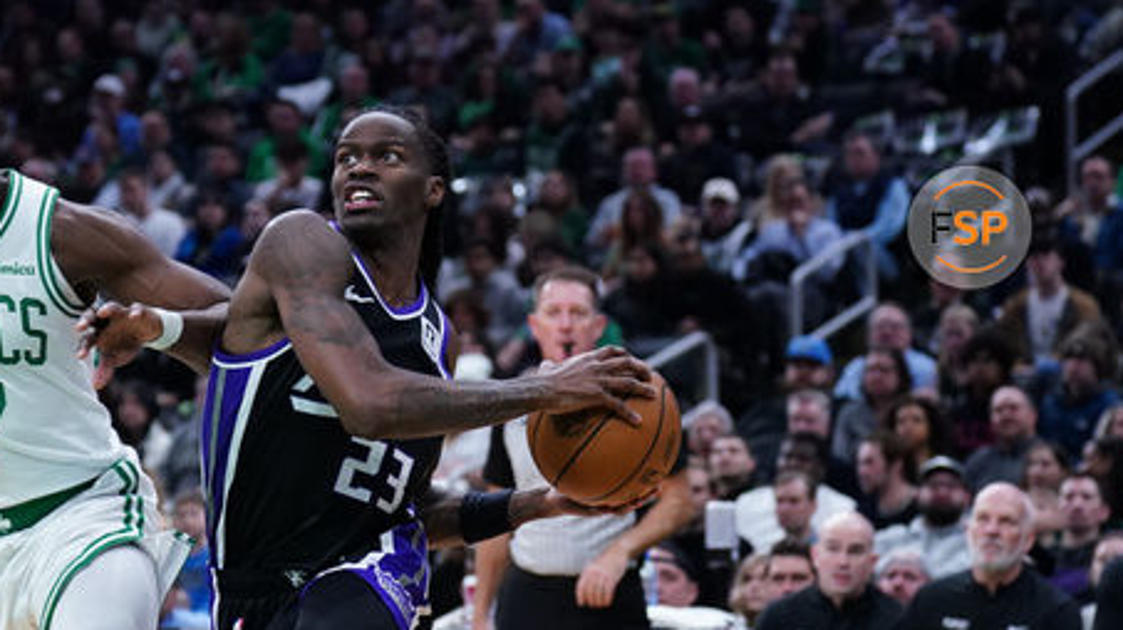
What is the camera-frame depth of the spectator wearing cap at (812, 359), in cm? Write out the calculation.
Opposite edges: (809, 334), (809, 388)
Actual size across the line of sight ≈ 27.6 cm
Apparent size = 388 - 334 = 54 px
Focal length ≈ 2540 px
Depth = focal length · actual size / apparent size = 2540 · 27.6 / 54 = 1298.2 cm
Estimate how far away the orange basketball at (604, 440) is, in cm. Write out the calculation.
Opposite edges: (533, 463), (681, 417)
Actual size across the line of sight ≈ 29.9 cm
Apparent size = √((681 - 533)² + (463 - 417)²) = 155 px
Depth = focal length · actual size / apparent size = 2540 · 29.9 / 155 = 490.0 cm
